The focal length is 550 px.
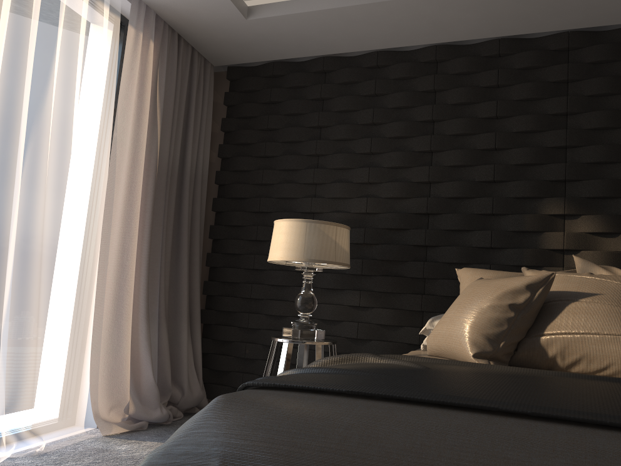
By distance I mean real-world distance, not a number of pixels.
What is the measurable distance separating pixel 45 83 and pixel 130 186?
2.52 feet

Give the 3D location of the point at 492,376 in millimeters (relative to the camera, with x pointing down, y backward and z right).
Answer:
(427, -1596, 542)

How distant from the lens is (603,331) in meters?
1.88

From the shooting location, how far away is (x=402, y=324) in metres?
3.31

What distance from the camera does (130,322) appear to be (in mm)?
3293

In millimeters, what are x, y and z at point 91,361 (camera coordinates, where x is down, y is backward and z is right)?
(699, -3147, -1184)

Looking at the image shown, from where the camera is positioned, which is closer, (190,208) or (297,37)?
(297,37)

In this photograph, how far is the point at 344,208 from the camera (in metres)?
3.62

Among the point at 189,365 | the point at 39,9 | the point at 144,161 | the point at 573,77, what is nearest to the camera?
the point at 39,9

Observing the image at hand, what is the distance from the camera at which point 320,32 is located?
138 inches

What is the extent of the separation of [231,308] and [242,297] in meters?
0.11

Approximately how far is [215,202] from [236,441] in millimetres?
2917

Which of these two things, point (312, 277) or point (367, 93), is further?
point (367, 93)

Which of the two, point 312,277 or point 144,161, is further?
point 144,161

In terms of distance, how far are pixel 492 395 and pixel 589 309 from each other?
89cm

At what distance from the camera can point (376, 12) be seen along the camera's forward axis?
10.4ft

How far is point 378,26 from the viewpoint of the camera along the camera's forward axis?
3.34m

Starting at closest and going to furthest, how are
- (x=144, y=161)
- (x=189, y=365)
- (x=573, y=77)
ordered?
(x=573, y=77), (x=144, y=161), (x=189, y=365)

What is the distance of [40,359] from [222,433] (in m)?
1.93

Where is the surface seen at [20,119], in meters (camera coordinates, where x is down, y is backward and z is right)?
(-0.51, -2.61, -1.28)

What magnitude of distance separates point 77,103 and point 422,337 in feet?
7.43

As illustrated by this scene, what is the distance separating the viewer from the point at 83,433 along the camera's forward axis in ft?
10.4

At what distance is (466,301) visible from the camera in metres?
2.17
